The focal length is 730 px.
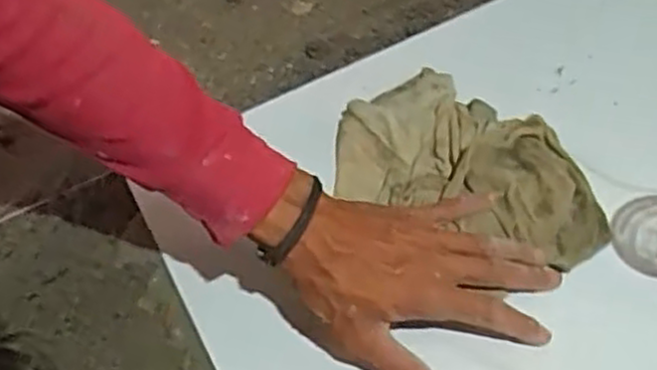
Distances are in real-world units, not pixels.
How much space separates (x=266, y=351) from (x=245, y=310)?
0.040m

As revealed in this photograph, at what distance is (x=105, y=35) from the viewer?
0.420 metres

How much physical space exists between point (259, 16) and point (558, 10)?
326mm

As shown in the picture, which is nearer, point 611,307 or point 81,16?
point 81,16

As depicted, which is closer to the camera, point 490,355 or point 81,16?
point 81,16

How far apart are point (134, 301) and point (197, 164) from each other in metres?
0.192

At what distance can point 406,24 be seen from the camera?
770mm

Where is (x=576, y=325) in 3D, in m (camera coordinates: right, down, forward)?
(0.174, 0.098, 0.489)

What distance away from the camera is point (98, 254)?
24.47 inches

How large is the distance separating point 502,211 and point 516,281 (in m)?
0.055

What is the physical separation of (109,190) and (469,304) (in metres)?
0.363

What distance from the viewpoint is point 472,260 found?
0.484 metres

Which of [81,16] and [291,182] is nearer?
[81,16]

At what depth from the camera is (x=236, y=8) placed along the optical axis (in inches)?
33.08

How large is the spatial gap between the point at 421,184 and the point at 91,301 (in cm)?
25.8

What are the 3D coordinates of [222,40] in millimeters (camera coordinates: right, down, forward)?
(-107, -155, 821)

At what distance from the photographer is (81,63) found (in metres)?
0.410

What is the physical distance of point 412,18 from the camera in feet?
2.541

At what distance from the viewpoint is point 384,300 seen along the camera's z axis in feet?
1.501

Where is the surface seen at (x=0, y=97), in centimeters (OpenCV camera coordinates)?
(-16.7, -4.6, 42.6)

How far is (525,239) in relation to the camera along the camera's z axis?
515mm
